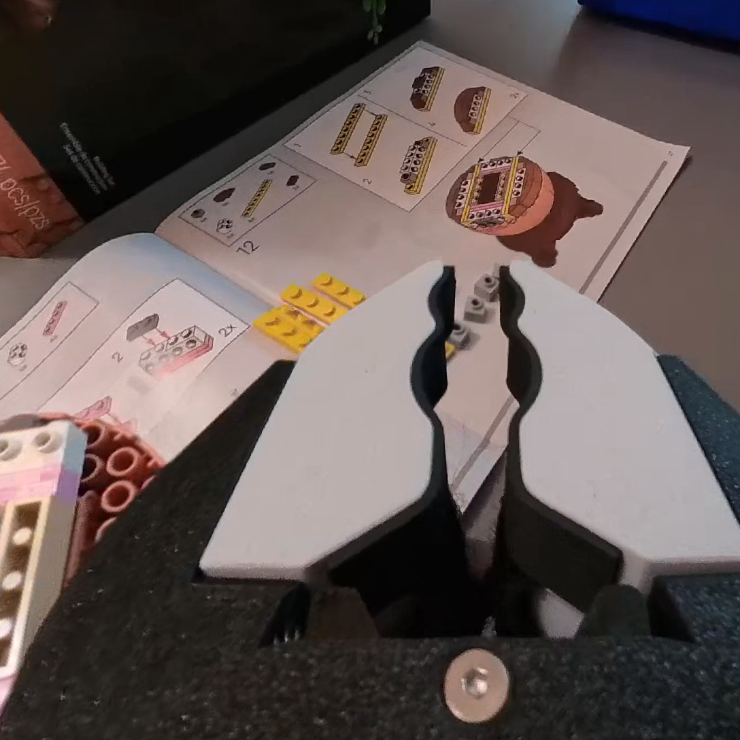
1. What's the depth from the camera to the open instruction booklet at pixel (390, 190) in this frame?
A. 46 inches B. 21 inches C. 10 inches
C.
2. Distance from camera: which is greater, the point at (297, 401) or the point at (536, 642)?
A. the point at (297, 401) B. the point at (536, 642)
A.
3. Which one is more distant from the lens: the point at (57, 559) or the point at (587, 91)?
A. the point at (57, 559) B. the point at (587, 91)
B.
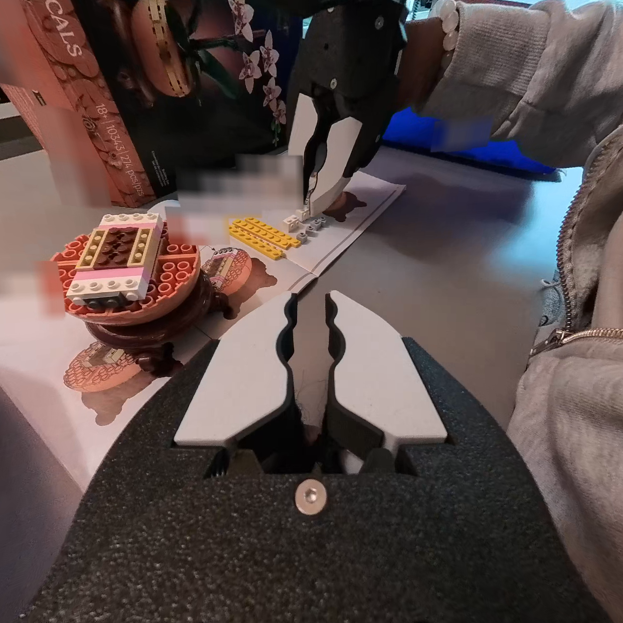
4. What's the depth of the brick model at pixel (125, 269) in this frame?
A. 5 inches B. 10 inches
A.
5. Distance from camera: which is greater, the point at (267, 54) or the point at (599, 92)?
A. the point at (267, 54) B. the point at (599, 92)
A.
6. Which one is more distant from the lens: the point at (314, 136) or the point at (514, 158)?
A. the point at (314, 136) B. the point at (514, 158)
B.
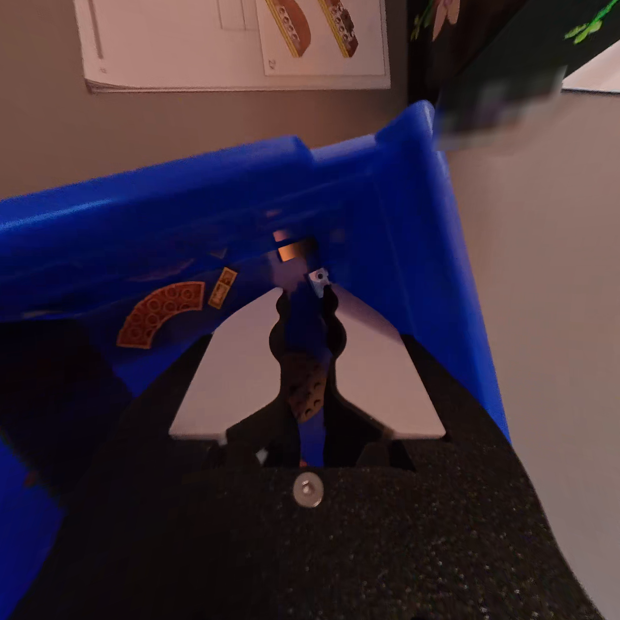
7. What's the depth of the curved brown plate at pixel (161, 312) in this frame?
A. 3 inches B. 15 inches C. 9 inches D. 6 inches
D.
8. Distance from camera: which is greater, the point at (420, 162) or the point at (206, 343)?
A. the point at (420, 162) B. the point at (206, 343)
B.
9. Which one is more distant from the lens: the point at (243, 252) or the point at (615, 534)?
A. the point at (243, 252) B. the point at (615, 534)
B.
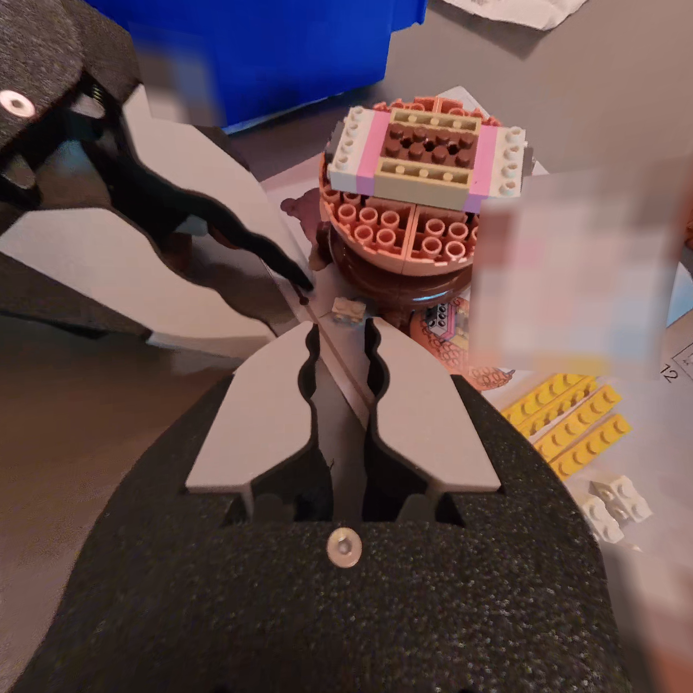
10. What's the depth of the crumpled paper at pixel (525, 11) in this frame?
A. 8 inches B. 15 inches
A.
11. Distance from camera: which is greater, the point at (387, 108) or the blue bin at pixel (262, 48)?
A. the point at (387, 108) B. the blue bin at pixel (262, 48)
B.
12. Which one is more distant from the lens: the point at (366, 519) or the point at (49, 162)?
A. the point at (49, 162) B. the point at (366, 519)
B.
